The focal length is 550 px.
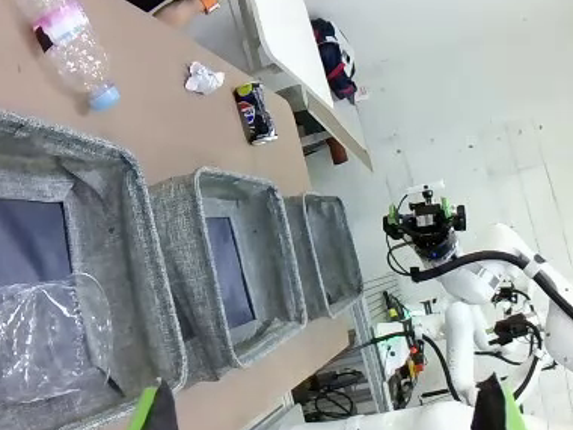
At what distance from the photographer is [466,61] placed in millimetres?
3588

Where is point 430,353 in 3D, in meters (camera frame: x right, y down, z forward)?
(0.709, 0.676, 2.565)

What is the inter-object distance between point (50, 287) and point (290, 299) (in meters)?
0.437

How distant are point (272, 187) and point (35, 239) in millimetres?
422

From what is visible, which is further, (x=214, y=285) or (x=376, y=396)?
(x=376, y=396)

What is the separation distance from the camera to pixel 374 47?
3611 millimetres

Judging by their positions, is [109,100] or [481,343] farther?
[481,343]

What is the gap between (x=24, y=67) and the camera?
48.2cm

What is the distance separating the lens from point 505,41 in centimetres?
348.9

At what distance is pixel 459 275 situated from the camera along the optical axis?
103.0 centimetres

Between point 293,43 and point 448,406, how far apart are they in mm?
1108

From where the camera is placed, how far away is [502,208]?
3503 millimetres

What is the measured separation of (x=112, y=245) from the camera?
503 mm

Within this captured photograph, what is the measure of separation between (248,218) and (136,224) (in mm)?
350

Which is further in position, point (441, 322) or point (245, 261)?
point (441, 322)

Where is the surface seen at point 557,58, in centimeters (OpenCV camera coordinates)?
(185.6, -111.0, 336.5)

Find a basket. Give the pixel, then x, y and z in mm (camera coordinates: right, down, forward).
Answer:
[136, 260], at (-138, 40, 488)

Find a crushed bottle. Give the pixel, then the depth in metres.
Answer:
(26, 343), 0.384 metres

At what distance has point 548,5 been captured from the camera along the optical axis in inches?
123.83
